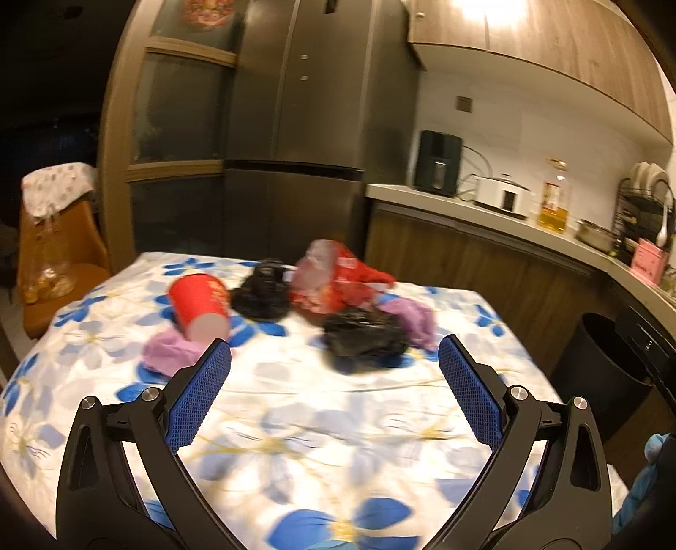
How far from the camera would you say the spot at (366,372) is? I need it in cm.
26.2 centimeters.

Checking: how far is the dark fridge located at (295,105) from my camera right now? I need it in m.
0.821 meters.

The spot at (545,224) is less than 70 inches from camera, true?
Yep.

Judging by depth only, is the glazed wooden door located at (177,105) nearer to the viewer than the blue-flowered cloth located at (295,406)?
Nope.

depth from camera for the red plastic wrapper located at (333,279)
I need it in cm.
31.5 centimeters.

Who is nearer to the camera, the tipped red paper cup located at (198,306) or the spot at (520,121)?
The tipped red paper cup located at (198,306).

